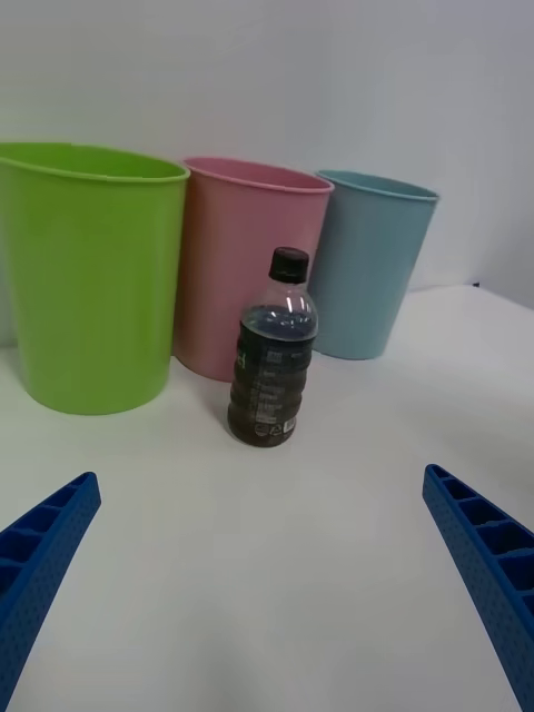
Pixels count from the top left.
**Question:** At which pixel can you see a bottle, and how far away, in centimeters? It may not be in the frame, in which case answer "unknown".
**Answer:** x=272, y=363, 37.1 centimetres

